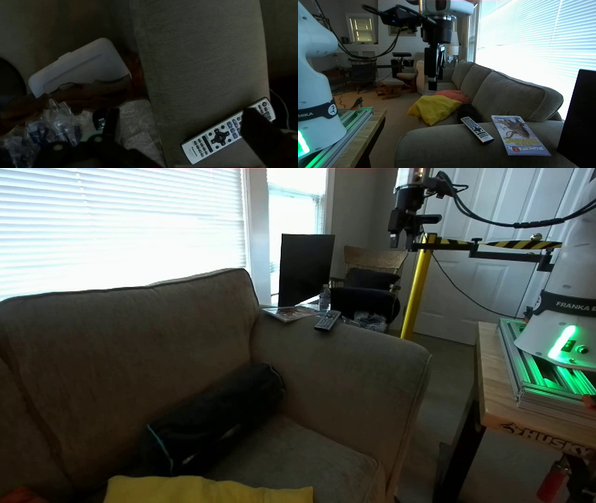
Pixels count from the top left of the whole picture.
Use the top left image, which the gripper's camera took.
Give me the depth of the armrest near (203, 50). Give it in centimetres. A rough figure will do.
about 43 cm
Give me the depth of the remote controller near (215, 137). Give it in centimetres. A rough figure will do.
about 47 cm
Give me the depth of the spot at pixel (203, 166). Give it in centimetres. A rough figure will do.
about 49 cm
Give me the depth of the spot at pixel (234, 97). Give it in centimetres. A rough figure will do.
about 46 cm
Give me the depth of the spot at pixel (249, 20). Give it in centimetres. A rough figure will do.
about 44 cm
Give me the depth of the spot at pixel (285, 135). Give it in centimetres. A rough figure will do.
about 12 cm
